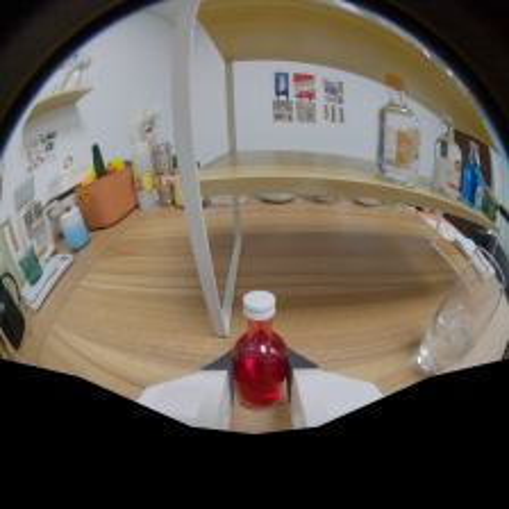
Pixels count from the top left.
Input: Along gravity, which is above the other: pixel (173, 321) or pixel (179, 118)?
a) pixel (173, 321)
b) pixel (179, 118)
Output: b) pixel (179, 118)
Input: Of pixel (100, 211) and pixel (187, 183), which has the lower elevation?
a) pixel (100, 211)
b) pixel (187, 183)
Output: a) pixel (100, 211)
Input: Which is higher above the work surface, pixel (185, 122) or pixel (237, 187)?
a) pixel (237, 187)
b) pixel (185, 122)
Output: b) pixel (185, 122)
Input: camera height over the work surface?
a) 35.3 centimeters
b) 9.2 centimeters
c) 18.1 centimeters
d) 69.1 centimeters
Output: c) 18.1 centimeters
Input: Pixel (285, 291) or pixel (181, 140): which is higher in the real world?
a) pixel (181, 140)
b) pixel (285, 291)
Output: a) pixel (181, 140)
